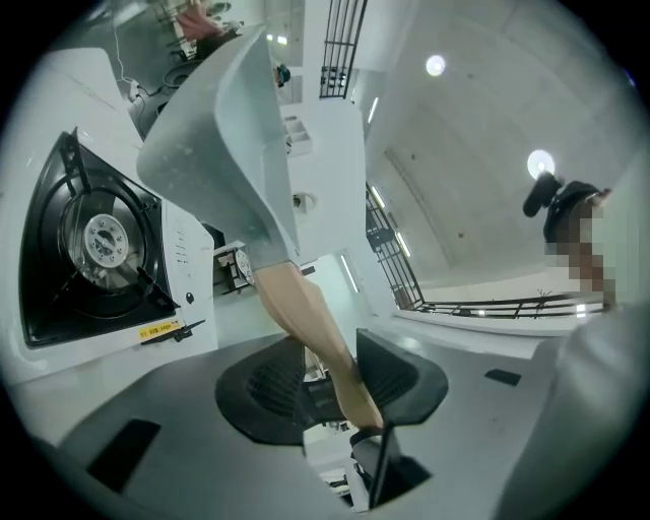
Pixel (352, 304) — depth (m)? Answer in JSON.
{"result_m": 4.68}
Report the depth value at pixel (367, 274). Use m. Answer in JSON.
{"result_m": 4.07}
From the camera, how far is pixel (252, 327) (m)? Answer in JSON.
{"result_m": 2.94}
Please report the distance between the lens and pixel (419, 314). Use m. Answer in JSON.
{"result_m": 2.60}
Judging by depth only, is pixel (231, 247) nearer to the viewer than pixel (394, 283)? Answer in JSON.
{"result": true}
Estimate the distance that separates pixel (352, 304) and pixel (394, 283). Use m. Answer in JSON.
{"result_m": 1.47}
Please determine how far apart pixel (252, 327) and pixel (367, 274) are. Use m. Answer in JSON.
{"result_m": 3.09}
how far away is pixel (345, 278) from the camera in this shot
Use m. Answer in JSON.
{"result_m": 4.79}
